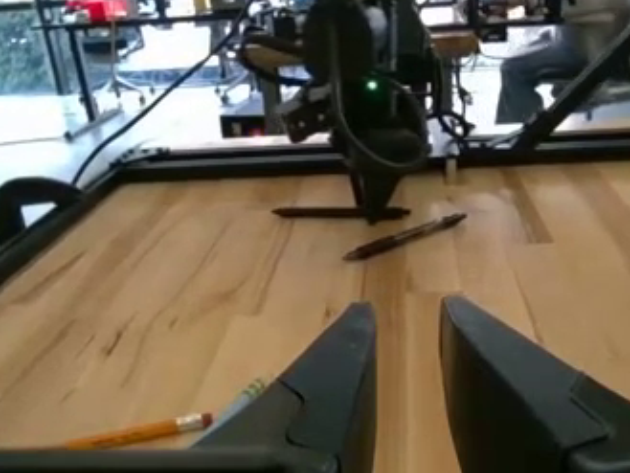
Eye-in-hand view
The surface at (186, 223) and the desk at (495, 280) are 13 inches apart.
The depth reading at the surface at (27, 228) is 25 inches.
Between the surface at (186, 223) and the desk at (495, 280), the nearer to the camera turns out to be the desk at (495, 280).
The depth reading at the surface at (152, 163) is 32 inches.
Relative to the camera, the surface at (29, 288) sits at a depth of 22 inches.
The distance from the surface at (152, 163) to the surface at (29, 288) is 11 inches.
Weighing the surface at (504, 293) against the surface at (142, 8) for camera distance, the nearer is the surface at (504, 293).
